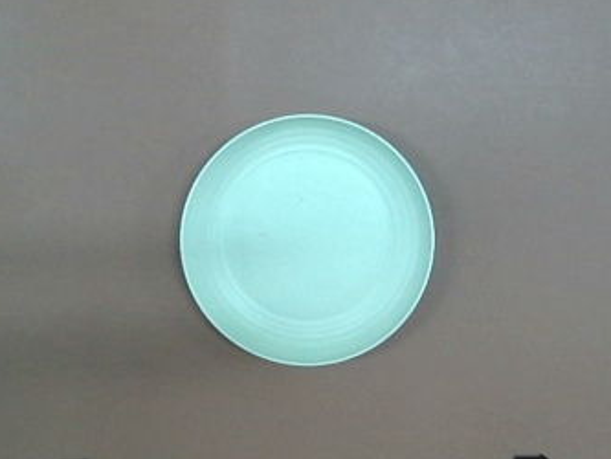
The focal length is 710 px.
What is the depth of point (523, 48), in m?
0.638
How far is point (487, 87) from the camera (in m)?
0.642
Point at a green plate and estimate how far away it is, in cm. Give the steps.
Pixel: (307, 235)
Opposite edges: (180, 239), (433, 239)
Size in pixels = 433 - 180 = 253 px
Actual size ≈ 22.5 cm
Depth = focal length · actual size / size in pixels = 710 · 22.5 / 253 = 63.1 cm
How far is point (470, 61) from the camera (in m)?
0.639
